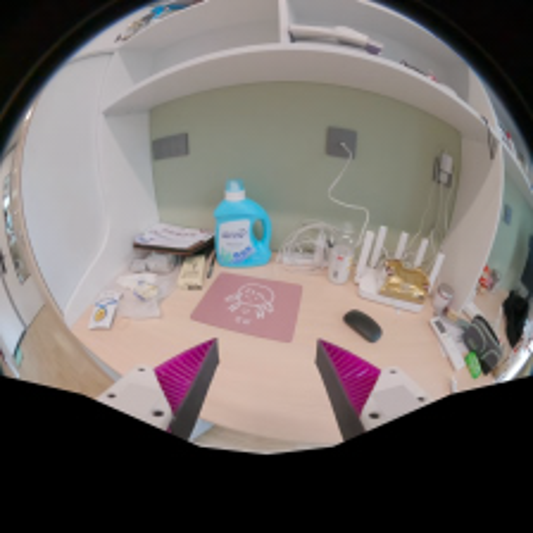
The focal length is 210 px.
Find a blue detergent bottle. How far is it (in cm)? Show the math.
Location: (236, 246)
Opposite edges: (242, 186), (242, 265)
Size in pixels = 265 − 186 = 79 px
Real size ≈ 24.5 cm
Depth = focal length × real size ÷ size in pixels = 210 × 24.5 ÷ 79 = 65.1 cm
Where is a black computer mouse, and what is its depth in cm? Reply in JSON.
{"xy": [358, 320], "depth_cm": 46.0}
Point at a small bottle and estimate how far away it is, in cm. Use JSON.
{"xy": [341, 255], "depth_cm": 55.4}
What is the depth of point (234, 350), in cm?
42.1
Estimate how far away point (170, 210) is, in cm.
77.7
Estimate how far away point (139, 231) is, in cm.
70.3
